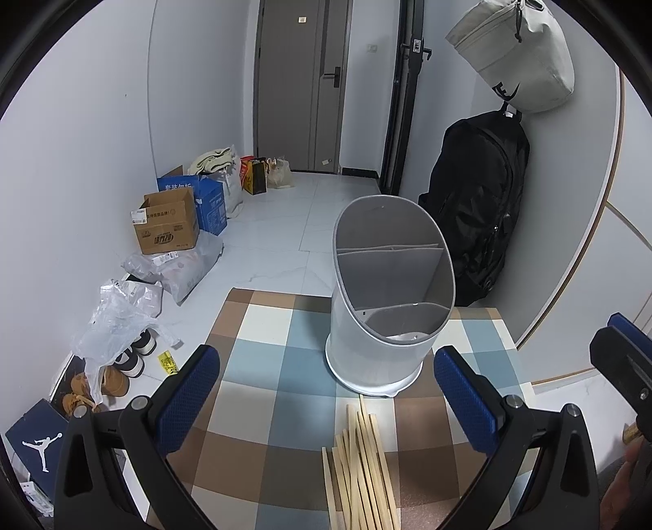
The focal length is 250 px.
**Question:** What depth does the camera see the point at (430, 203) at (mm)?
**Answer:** 518 mm

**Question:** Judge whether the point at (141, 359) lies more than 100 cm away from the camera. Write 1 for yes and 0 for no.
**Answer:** 0

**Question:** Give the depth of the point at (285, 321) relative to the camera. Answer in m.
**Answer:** 0.32 m

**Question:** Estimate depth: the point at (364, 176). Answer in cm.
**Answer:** 232 cm

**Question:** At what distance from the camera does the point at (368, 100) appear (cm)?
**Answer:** 183 cm

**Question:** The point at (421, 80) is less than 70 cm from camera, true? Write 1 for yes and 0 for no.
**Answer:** 0

